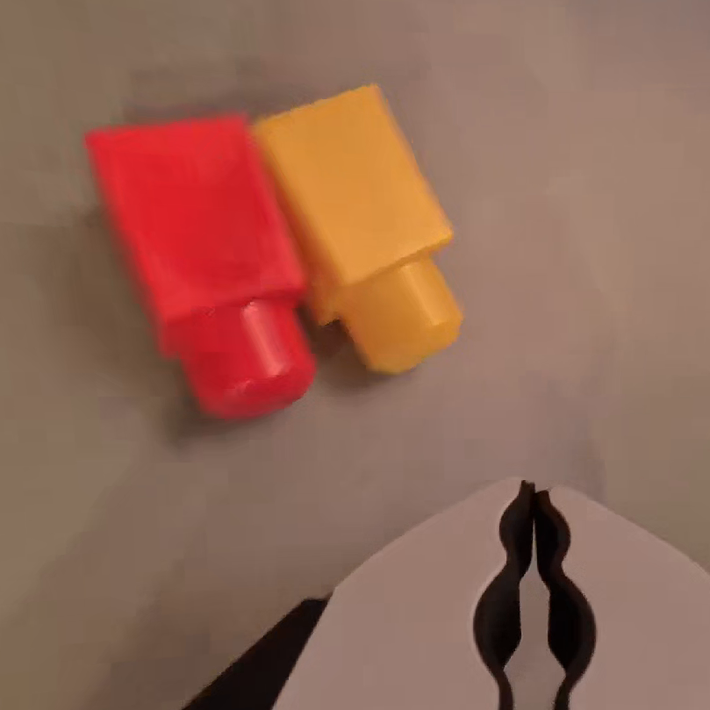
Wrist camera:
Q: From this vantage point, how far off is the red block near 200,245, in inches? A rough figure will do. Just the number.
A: 7
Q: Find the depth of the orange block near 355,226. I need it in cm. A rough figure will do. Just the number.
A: 18
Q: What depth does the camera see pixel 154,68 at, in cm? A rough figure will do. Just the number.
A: 21
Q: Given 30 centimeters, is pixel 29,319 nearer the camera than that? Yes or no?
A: Yes
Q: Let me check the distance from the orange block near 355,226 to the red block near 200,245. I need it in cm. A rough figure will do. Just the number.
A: 3
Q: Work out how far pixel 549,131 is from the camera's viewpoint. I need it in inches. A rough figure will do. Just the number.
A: 9
